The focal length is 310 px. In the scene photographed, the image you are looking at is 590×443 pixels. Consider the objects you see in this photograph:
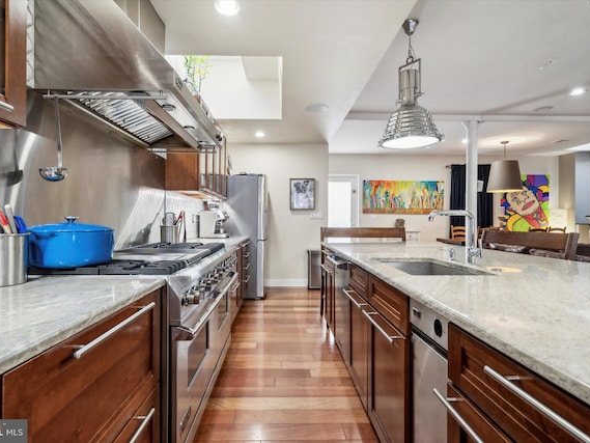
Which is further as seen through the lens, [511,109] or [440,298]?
[511,109]

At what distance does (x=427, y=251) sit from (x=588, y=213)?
721 centimetres

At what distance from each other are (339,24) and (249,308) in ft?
10.1

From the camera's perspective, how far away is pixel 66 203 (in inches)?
58.8

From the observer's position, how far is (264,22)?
2.00m

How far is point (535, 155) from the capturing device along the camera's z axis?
7.33 meters

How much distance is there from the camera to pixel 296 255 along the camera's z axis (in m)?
5.23

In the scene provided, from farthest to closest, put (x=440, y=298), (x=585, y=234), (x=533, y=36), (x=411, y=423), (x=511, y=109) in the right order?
1. (x=585, y=234)
2. (x=511, y=109)
3. (x=533, y=36)
4. (x=411, y=423)
5. (x=440, y=298)

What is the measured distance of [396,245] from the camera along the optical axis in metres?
2.88

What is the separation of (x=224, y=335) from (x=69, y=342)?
1.66 metres

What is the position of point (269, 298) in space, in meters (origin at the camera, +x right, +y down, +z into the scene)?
(-0.37, 1.08, 4.38)

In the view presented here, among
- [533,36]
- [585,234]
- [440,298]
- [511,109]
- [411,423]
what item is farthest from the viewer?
[585,234]

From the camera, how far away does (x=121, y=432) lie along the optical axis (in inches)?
33.3

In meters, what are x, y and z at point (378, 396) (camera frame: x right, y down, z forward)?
(0.38, 0.81, 1.44)

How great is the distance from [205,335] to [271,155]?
3.96 metres

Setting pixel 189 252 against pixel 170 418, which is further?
pixel 189 252

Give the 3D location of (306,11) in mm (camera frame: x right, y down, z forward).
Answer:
(67, -1272, 1894)

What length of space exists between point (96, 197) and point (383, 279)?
1593mm

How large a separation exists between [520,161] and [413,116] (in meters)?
6.95

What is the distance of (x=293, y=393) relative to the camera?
1.96m

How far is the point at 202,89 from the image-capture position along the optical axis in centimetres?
378

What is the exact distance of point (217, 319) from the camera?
1.93 metres

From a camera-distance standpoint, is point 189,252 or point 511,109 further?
point 511,109
